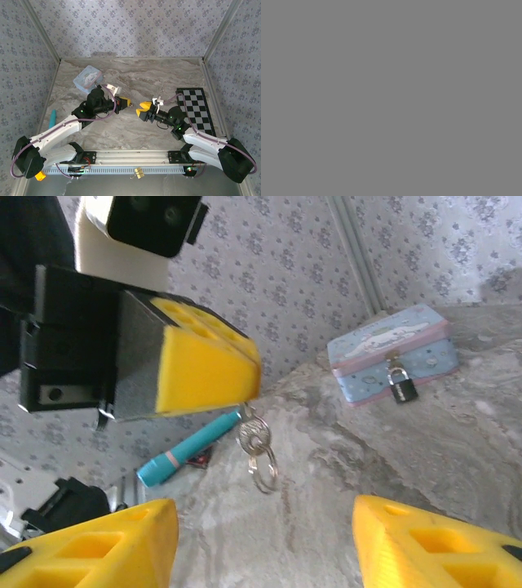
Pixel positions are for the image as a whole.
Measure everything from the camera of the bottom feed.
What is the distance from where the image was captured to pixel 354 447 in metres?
0.43

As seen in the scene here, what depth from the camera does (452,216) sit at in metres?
0.55

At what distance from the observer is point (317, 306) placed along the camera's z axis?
2.586ft

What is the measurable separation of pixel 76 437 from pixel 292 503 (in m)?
0.48

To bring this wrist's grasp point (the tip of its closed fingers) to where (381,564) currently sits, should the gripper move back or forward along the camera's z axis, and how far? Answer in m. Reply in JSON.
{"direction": "back", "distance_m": 0.021}

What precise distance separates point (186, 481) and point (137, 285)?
0.47 m

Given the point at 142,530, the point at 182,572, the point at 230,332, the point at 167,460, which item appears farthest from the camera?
the point at 167,460

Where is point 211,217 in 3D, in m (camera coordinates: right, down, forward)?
(-0.107, -0.365, 0.665)

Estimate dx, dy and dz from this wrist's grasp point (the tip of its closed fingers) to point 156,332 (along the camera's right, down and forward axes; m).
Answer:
(-0.039, -0.057, 0.020)

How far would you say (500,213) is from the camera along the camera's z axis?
48.6 centimetres

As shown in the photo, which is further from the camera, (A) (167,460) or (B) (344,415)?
(A) (167,460)

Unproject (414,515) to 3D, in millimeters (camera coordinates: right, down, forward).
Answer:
(37, 30, 76)

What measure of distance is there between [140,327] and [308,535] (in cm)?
30.3

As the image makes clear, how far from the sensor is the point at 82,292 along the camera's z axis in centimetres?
13.0

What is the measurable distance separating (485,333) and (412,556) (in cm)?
56.7

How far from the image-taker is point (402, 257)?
2.266ft

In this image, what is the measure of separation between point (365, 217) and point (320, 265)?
5.50 inches

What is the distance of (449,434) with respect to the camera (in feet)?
1.21

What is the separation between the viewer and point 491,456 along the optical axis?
0.32 meters

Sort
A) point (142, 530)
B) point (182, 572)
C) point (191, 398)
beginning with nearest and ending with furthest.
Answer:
point (142, 530) < point (191, 398) < point (182, 572)

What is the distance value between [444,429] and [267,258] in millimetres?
532

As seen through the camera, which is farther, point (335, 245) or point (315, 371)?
point (335, 245)

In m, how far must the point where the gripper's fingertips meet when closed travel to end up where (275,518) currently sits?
0.32

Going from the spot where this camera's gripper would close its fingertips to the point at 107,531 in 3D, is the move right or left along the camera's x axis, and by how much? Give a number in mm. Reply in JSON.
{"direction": "left", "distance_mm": 36}

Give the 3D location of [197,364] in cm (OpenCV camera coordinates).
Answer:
(-2.3, -0.9, 11.2)

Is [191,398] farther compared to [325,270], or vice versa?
[325,270]

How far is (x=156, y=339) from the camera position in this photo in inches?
4.48
